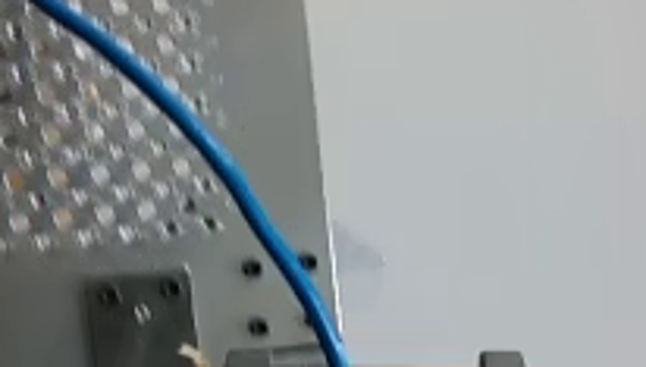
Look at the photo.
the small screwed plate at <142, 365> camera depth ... 47 cm.
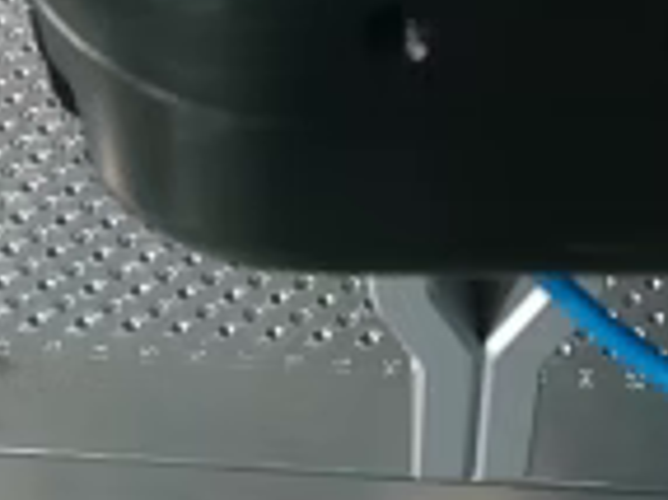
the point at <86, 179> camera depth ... 66 cm.
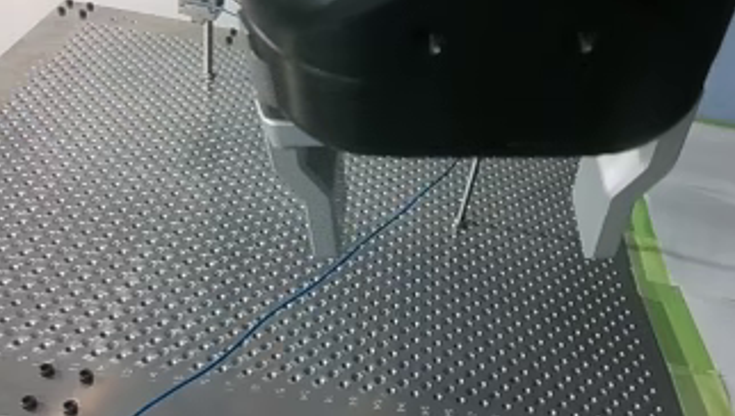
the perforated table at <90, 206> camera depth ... 71 cm.
